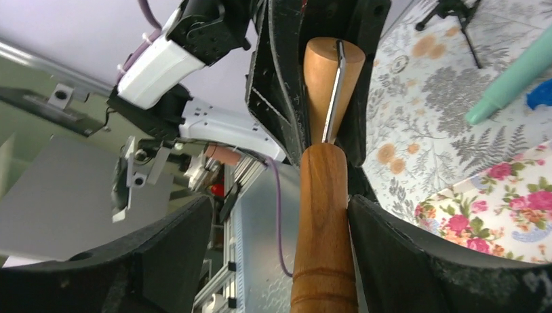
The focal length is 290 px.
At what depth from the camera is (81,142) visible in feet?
7.852

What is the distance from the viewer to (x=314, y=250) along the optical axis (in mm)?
127

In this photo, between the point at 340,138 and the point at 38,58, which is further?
the point at 38,58

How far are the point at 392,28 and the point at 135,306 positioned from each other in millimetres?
733

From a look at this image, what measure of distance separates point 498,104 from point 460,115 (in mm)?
63

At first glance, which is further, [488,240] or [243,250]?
[243,250]

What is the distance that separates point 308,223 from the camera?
0.457ft

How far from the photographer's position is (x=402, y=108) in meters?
0.540

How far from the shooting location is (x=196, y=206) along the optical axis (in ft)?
0.400

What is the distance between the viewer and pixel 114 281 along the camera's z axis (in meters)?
0.063

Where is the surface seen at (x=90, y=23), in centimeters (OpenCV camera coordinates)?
(-42.1, -30.2, 67.1)

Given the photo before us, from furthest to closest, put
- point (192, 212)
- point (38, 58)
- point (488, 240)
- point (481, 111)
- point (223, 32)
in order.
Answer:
point (38, 58) → point (481, 111) → point (488, 240) → point (223, 32) → point (192, 212)

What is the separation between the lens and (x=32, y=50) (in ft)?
2.306

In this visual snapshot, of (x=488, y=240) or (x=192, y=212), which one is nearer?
(x=192, y=212)

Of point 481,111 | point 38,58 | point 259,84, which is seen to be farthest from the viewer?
point 38,58

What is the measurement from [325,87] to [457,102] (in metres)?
0.358

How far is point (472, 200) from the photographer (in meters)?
0.373

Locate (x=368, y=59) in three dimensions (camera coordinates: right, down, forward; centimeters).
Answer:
(6.9, -7.2, 21.8)

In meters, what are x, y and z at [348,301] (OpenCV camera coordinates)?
(0.029, 0.057, 0.113)

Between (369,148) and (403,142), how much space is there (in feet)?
0.264

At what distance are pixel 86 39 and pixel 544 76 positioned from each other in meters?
0.867

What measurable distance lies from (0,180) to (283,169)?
2896mm

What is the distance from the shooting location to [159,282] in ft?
0.279
